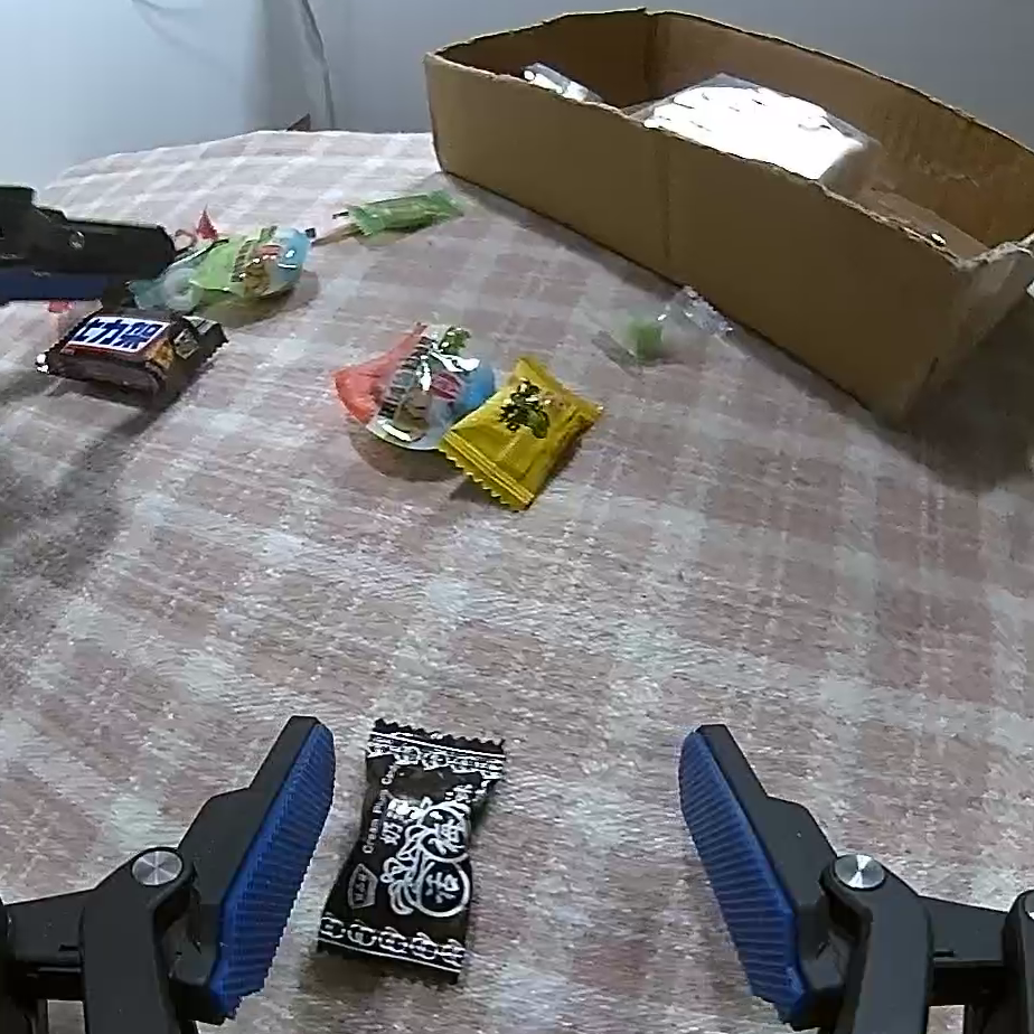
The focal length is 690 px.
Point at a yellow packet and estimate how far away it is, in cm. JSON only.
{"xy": [511, 443], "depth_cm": 17.9}
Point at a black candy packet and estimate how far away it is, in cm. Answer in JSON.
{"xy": [400, 898], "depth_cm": 11.7}
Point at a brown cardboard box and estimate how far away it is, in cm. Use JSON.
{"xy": [885, 287], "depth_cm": 15.8}
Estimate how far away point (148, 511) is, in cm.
18.7
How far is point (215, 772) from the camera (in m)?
0.141
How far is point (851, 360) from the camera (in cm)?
18.6
